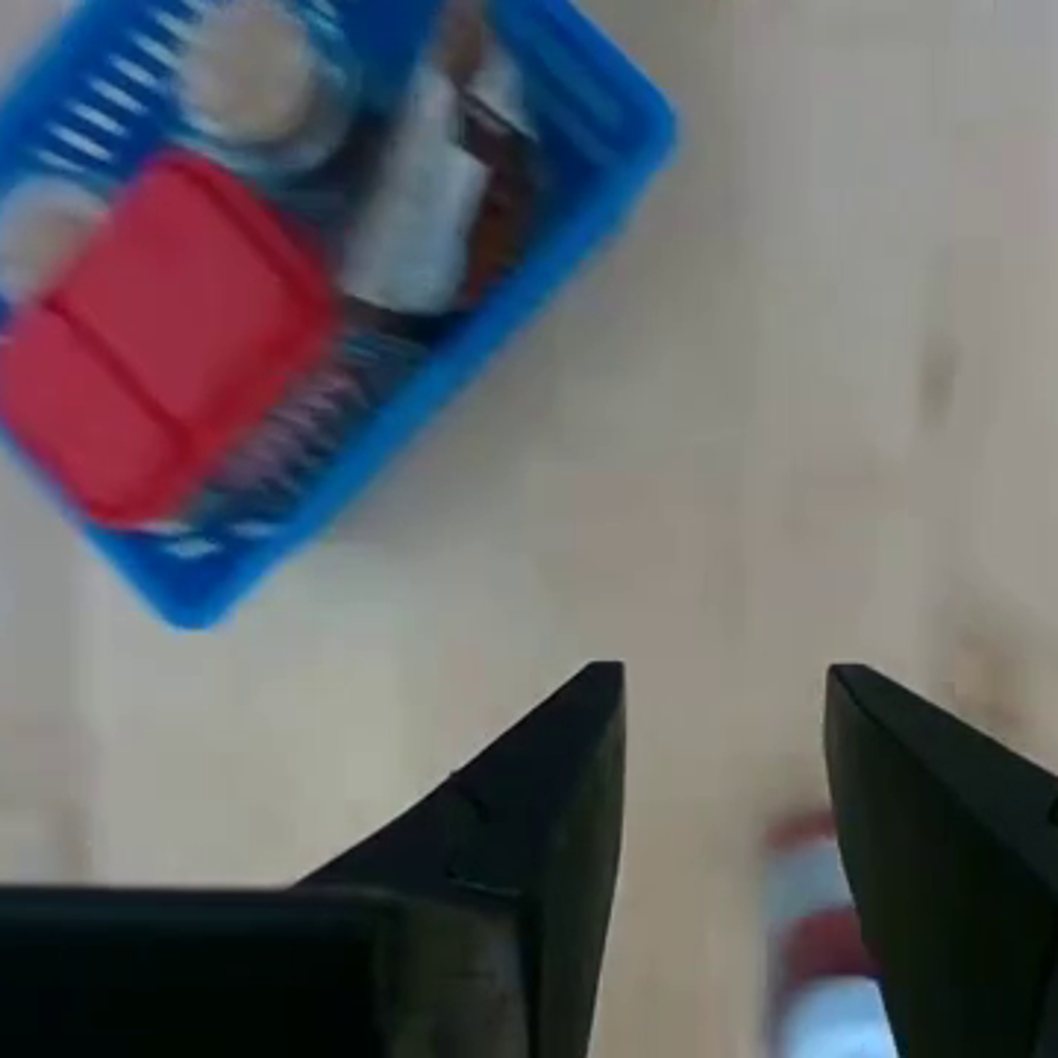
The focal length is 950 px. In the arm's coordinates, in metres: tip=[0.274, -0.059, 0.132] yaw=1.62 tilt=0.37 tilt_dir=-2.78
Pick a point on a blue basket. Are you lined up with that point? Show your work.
Blue basket: pixel (598, 104)
Going straight down, the gripper lands at: (739, 612)
Error right in the image ≈ -0.028 m
Error up in the image ≈ 0.113 m
Image right, in the arm's axes = (cos(yaw), sin(yaw)) = (cos(1.62), sin(1.62)) = (-0.049, 0.999)
Image up, in the arm's axes = (-sin(yaw), cos(yaw)) = (-0.999, -0.049)
Move = error right * image right + error up * image up = -0.028 * (-0.049, 0.999) + 0.113 * (-0.999, -0.049) = (-0.112, -0.034) m
Goal = tip + move = (0.274, -0.059) + (-0.112, -0.034) = (0.162, -0.093) m
Length of the move = sqrt((-0.112)^2 + (-0.034)^2) = 0.117 m
Lined up (within 0.02 m)? 0.117 >= 0.02, so no
